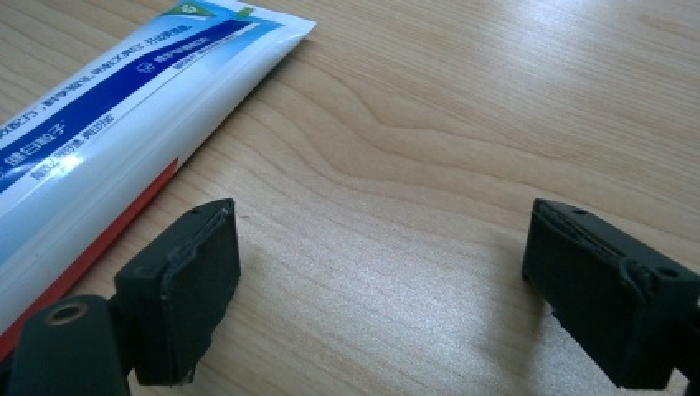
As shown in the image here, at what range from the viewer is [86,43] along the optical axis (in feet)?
0.494

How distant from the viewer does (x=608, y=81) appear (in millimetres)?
138

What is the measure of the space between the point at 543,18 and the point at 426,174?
9.9 cm

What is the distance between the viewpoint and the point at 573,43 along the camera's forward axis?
14.8cm

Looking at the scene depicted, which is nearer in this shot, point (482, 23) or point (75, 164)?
point (75, 164)

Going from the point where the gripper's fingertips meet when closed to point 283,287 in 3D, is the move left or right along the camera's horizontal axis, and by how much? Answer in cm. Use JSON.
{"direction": "left", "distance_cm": 2.8}

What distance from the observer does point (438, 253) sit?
4.18 inches

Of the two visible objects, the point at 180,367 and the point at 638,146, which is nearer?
the point at 180,367

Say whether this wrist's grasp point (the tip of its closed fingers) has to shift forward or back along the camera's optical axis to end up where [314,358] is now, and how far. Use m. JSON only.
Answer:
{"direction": "back", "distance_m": 0.019}

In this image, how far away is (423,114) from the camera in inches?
5.15

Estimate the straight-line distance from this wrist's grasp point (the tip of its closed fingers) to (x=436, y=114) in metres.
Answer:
0.047

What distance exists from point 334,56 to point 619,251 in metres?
0.119

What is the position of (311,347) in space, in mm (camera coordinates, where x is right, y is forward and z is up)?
(-10, 94, -39)

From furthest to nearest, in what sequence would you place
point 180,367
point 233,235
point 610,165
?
1. point 610,165
2. point 233,235
3. point 180,367

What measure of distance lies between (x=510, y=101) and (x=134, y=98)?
126 mm

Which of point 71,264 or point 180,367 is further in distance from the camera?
point 71,264

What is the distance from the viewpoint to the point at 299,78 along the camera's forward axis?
14.0 cm

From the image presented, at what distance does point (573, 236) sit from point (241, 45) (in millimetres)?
116

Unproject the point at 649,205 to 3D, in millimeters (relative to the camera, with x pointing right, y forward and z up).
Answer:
(95, 113, -2)

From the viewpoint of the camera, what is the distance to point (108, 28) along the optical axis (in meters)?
0.155

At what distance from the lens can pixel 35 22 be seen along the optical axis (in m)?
0.157

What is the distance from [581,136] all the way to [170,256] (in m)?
0.134

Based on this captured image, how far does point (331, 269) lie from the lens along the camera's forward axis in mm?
104

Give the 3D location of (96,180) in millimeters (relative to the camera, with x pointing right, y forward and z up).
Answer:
(-65, 92, 4)

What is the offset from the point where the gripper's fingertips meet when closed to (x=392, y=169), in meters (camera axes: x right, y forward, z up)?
(0.005, 0.008, 0.016)

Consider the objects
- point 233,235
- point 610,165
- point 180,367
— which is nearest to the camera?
point 180,367

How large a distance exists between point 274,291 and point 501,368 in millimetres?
63
